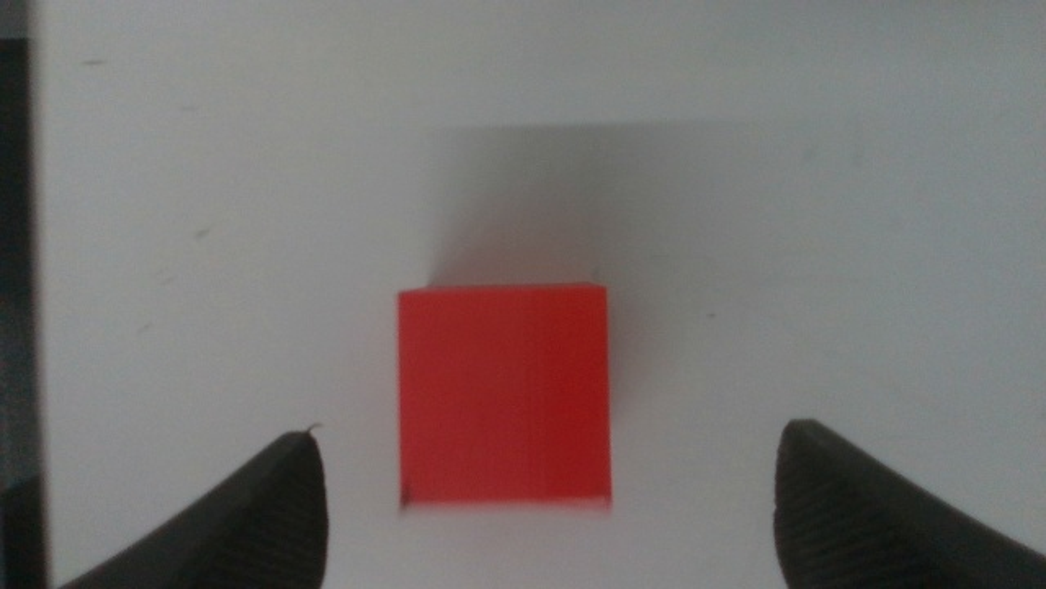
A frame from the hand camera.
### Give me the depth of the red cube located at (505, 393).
I'd estimate 7.1 inches.

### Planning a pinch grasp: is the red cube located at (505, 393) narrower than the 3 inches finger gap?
yes

